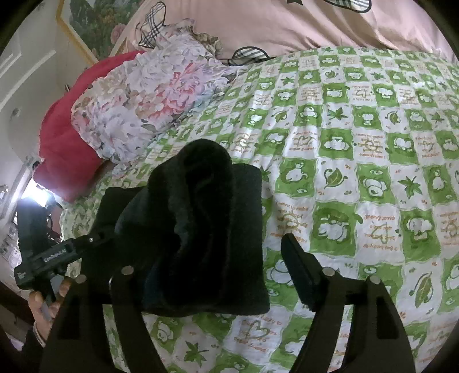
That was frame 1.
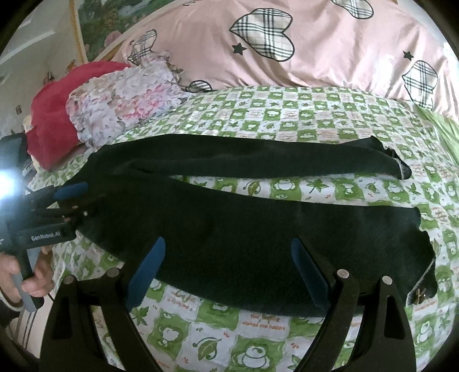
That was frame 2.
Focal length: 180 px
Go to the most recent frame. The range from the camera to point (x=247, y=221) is 179 mm.
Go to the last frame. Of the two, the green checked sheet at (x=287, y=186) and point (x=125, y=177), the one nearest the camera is the green checked sheet at (x=287, y=186).
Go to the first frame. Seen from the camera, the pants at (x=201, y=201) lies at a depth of 113 mm.
